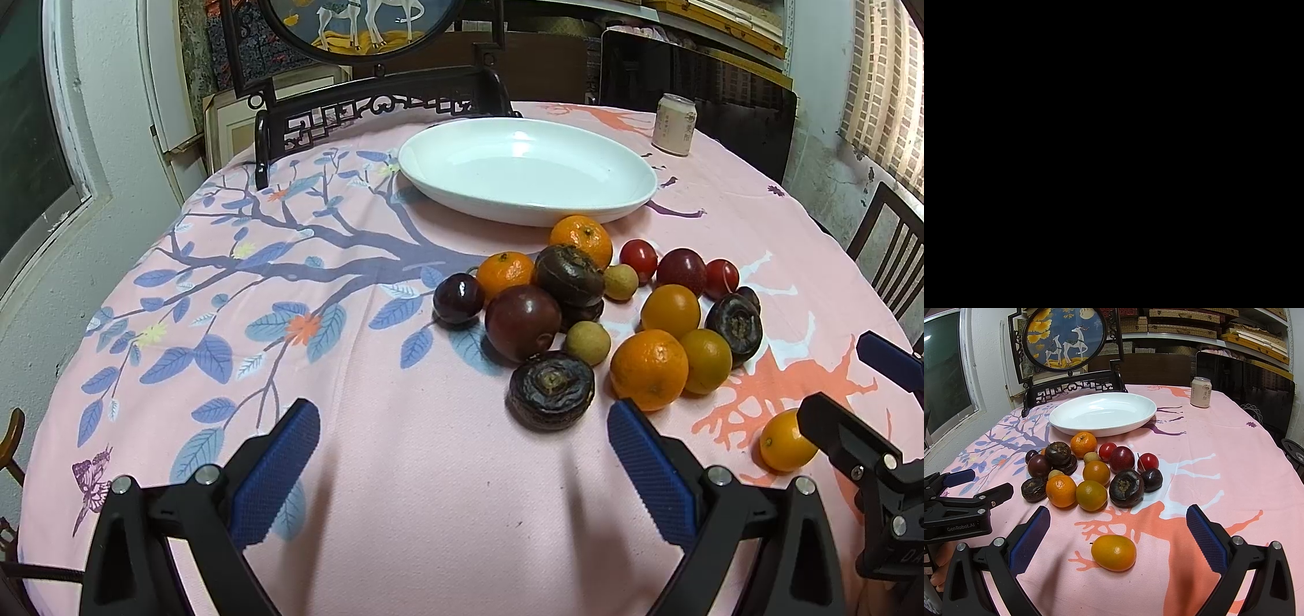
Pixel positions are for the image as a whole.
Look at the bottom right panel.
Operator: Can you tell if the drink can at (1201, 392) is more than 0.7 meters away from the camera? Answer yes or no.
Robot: no
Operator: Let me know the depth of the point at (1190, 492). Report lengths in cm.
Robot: Looks like 19.3 centimeters.
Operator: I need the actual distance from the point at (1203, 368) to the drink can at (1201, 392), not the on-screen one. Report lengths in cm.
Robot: Roughly 74.4 centimeters in a straight line.
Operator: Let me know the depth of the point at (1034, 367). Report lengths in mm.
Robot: Maybe 1380 millimeters.
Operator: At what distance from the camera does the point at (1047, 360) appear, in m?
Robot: 0.464 meters or so.
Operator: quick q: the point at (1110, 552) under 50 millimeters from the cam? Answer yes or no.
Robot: no
